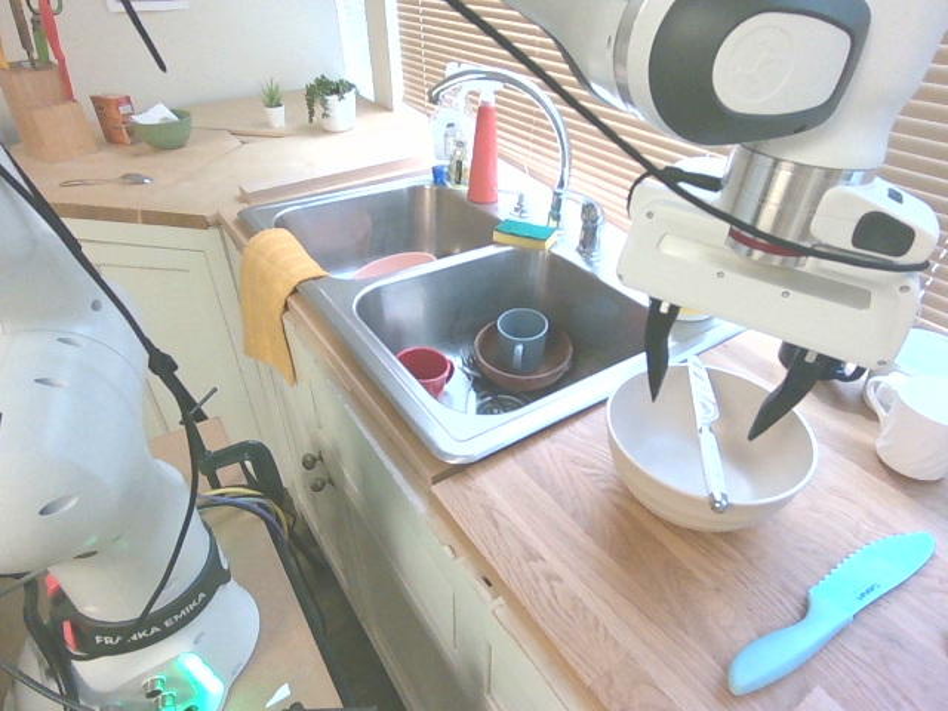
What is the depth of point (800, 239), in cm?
37.2
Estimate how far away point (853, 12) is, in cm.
27.4
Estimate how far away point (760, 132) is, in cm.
30.5
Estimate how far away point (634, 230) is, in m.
0.44
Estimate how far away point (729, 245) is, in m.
0.41
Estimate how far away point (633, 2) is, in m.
0.31
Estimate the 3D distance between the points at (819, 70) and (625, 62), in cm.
9.4
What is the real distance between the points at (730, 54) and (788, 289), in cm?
18.1
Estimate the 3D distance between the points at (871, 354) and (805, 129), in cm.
16.5
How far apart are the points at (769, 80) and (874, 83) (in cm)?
7.2
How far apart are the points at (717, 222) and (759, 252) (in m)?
0.03
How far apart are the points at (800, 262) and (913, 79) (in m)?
0.12
